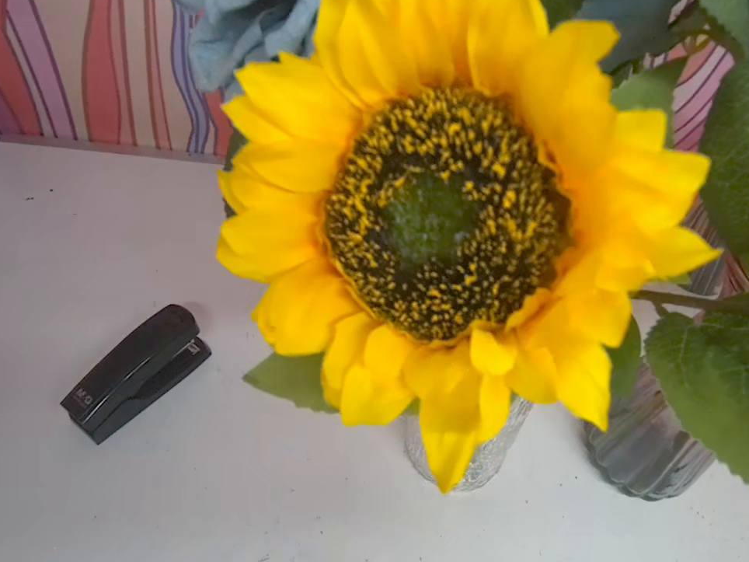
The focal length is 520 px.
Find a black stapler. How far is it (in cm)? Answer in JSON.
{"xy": [161, 348], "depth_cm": 38.0}
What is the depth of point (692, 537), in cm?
43.6
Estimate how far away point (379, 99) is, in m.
0.11
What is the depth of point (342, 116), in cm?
10.9
